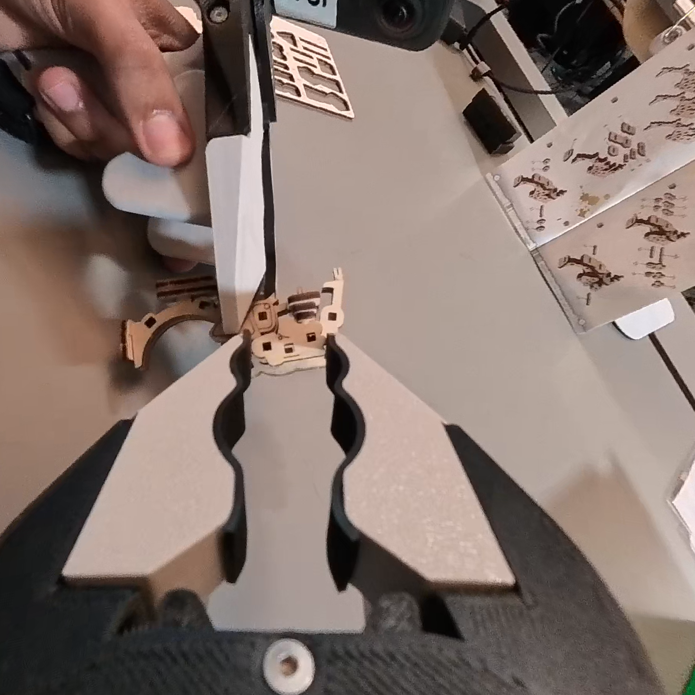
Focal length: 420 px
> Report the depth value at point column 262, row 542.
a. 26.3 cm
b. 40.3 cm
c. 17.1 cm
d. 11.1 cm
c. 17.1 cm
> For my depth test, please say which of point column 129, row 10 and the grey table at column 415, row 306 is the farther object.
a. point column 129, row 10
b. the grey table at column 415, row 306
b. the grey table at column 415, row 306
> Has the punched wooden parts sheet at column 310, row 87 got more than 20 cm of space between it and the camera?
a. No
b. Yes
b. Yes
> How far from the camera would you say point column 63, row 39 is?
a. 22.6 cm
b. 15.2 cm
b. 15.2 cm
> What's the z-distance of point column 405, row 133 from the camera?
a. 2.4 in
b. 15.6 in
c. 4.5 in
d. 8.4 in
b. 15.6 in
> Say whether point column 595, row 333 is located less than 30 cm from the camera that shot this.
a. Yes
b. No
b. No
